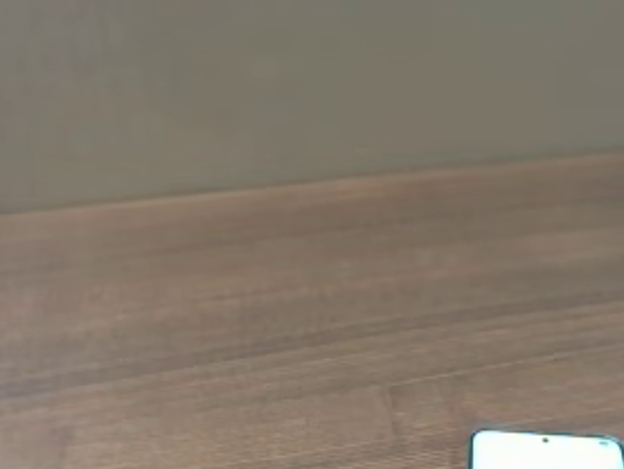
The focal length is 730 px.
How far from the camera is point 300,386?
0.394 m

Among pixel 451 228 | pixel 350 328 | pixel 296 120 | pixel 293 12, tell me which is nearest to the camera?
pixel 350 328

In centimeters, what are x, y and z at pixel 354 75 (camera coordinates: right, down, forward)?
(3.6, -13.1, 60.7)

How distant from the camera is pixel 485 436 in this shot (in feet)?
1.105

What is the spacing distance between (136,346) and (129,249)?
5.10 inches

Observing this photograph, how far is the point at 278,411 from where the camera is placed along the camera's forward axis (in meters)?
0.376

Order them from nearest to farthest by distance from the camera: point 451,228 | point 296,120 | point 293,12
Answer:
1. point 451,228
2. point 293,12
3. point 296,120

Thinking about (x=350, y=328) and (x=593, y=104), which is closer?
(x=350, y=328)

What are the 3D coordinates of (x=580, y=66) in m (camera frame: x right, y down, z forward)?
(0.231, -0.144, 0.624)

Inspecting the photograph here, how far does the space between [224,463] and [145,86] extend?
0.349 meters

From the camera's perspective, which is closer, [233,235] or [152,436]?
[152,436]

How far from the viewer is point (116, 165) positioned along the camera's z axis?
2.043 feet

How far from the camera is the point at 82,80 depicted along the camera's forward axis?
0.587 meters

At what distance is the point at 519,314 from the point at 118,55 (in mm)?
364

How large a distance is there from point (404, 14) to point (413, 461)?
378mm

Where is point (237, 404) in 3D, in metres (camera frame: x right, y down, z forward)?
(-0.039, 0.090, 0.384)

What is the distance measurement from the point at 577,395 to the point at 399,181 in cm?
29.5

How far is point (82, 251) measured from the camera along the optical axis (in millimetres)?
553

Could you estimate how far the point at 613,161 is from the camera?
63.6 centimetres

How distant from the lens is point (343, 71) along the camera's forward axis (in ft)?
1.987

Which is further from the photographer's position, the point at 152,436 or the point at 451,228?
the point at 451,228

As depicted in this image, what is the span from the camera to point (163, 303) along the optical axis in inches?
18.83

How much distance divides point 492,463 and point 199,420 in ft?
0.488
